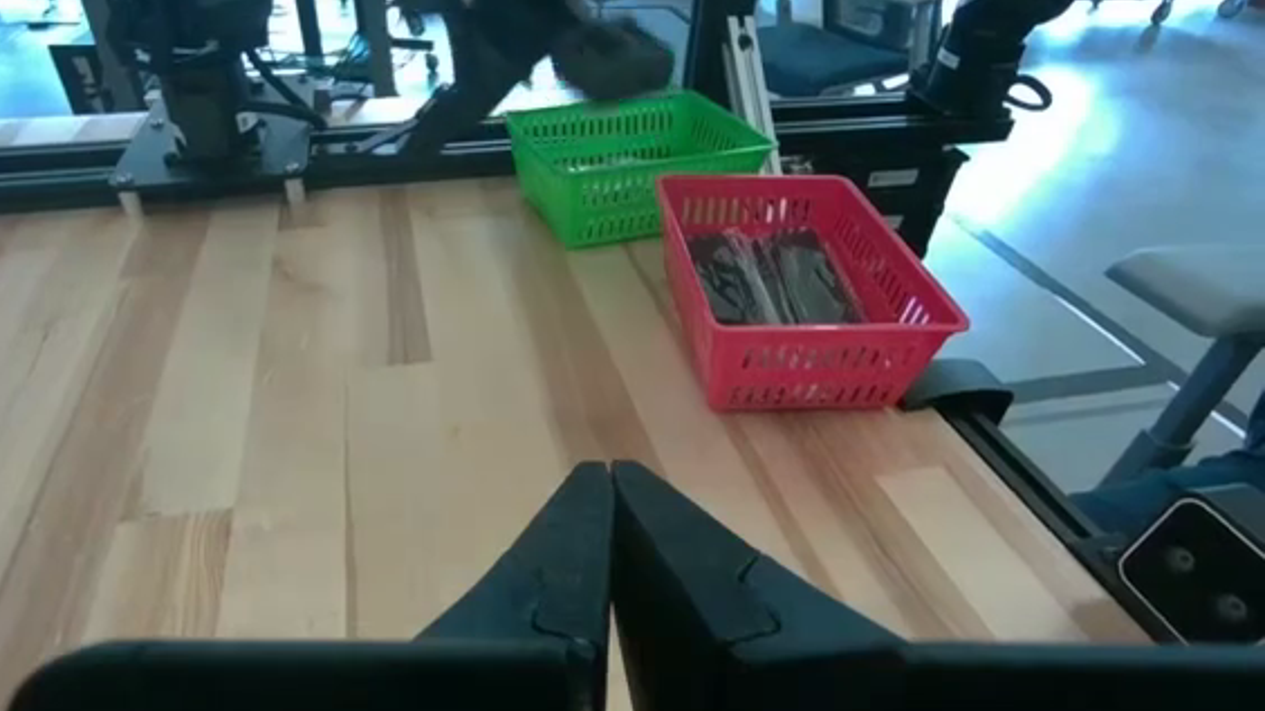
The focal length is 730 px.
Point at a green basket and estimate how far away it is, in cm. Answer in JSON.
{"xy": [595, 149], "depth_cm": 53.6}
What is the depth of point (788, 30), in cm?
273.2
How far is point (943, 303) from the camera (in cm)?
32.0
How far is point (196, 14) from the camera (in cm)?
43.2
